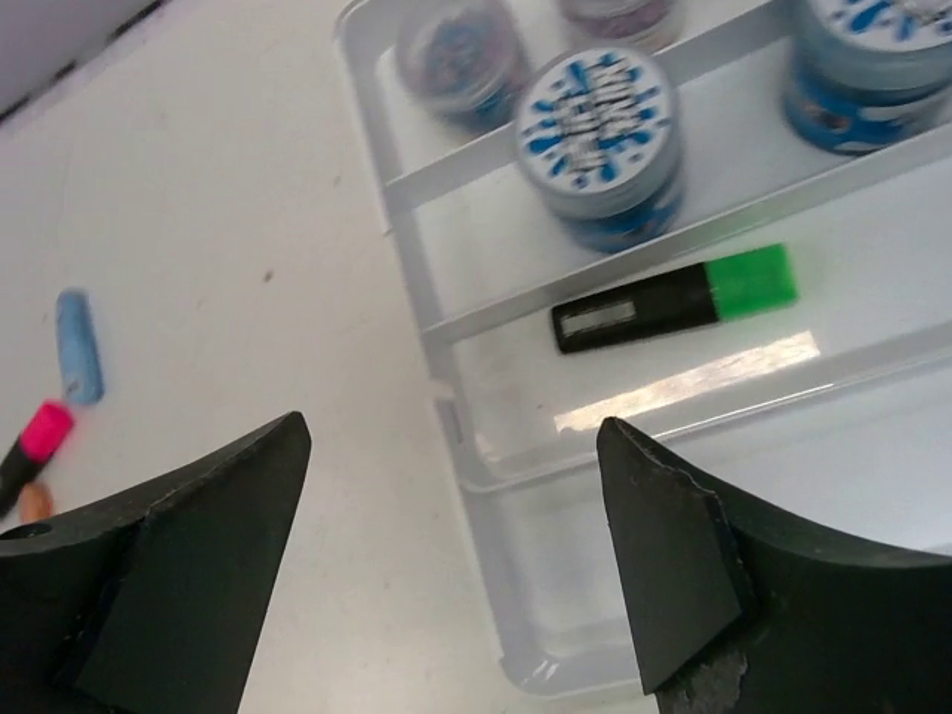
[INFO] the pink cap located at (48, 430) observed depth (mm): 398
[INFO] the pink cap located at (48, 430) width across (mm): 25
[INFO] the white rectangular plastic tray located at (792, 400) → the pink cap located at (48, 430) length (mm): 457
